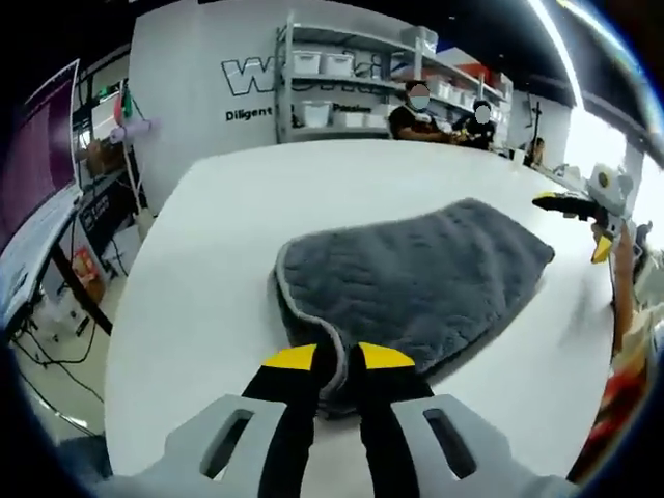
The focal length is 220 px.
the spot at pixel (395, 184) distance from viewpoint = 468 mm
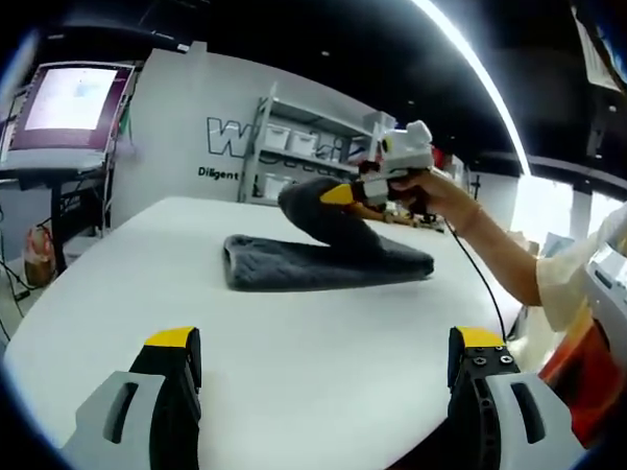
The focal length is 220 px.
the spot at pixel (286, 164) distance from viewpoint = 2920 mm
